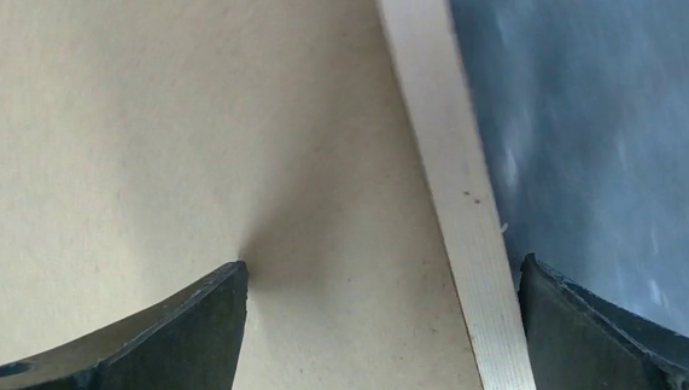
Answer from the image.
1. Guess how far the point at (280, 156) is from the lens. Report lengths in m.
0.149 metres
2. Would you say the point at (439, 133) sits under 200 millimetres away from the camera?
yes
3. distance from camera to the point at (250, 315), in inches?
6.5 inches
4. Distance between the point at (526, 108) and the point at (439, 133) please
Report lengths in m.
0.028 metres
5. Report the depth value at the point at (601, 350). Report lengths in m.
0.086 metres
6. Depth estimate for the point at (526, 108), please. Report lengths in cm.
13.7 centimetres
